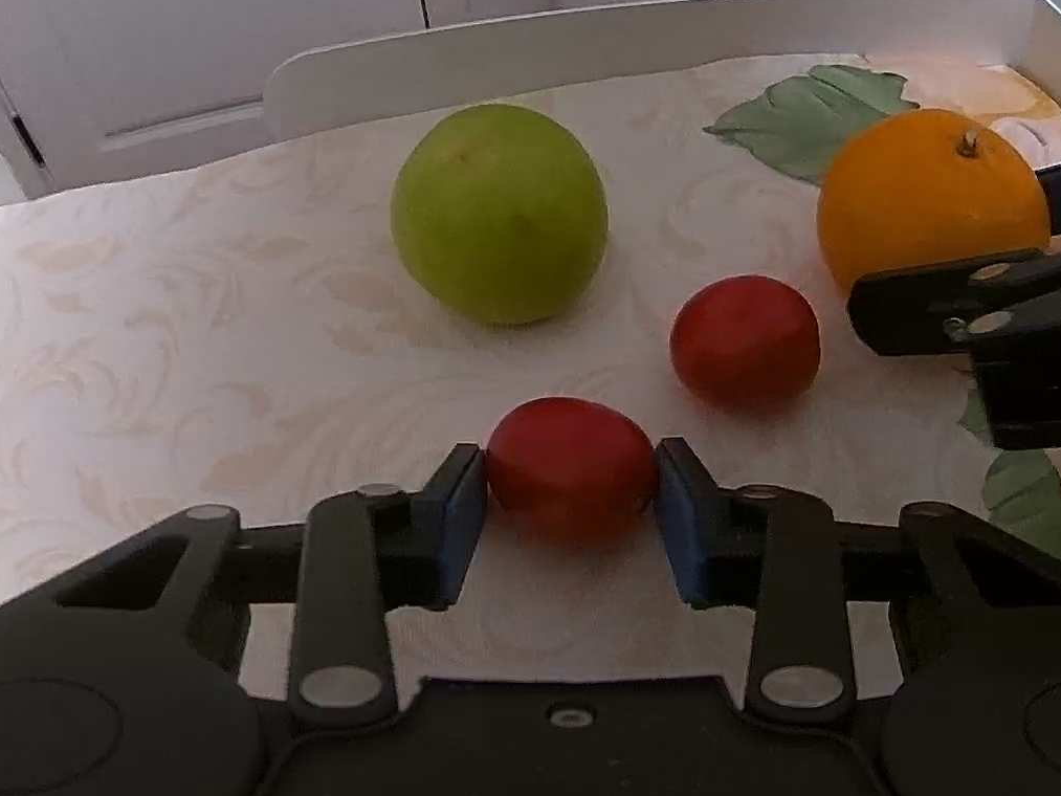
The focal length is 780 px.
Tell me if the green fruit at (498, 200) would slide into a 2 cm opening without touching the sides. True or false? False
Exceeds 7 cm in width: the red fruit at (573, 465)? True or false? False
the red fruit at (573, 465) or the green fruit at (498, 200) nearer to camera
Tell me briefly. the red fruit
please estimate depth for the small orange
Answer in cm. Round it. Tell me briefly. The depth is 16 cm.
